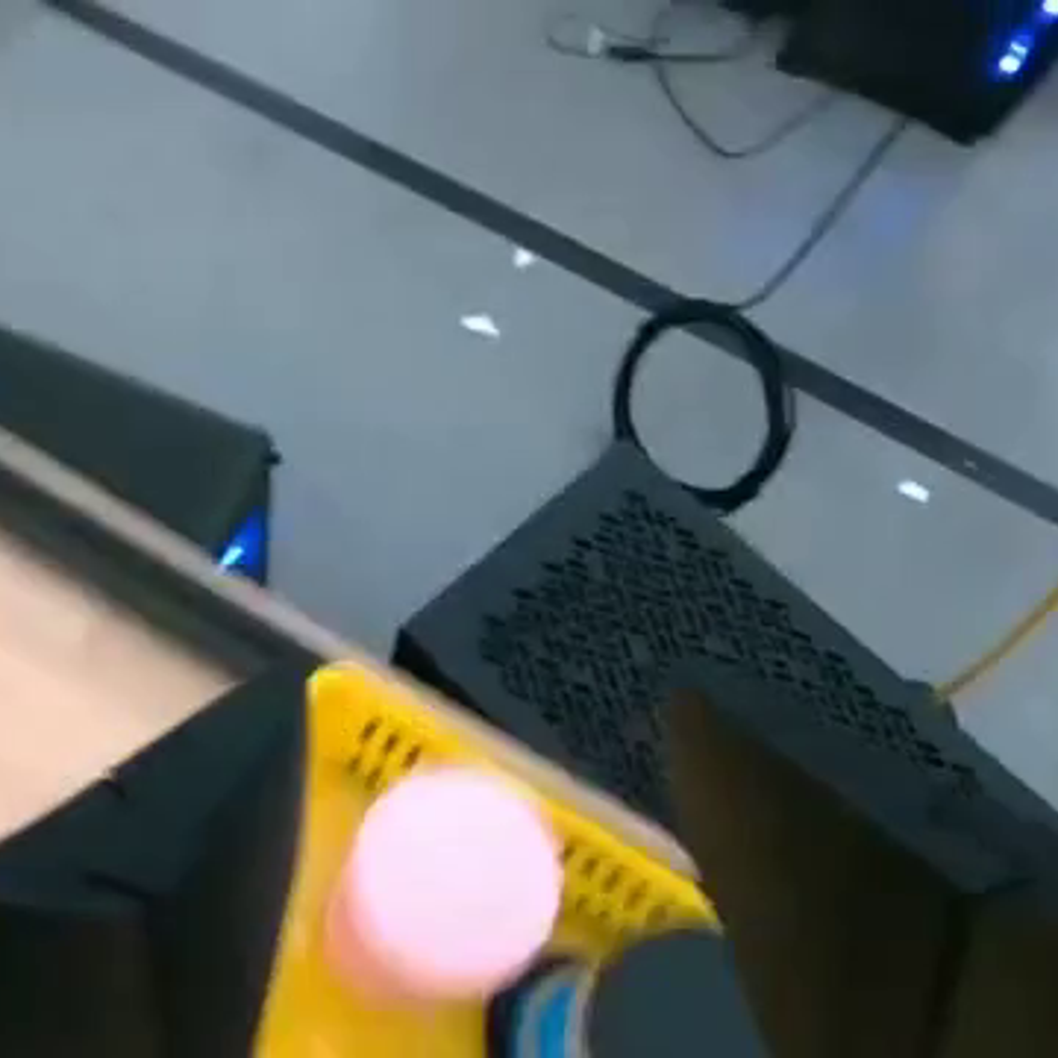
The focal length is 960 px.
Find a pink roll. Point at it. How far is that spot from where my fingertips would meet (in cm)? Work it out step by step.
Where the fingertips would meet: at (484, 704), depth ≈ 10.9 cm
Pink roll: at (454, 874), depth ≈ 19.0 cm
Ahead = object depth - fingertip depth = 19.0 - 10.9 = 8.1 cm
Right of the fingertips ≈ 0.2 cm
Down from the fingertips ≈ 4.8 cm
Straight-line distance = sqrt(ahead^2 + right^2 + down^2) = sqrt(8.1^2 + 0.2^2 + 4.8^2) = 9.4 cm
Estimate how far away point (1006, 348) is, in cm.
158.8
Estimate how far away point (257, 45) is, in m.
1.696
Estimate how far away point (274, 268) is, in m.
1.461
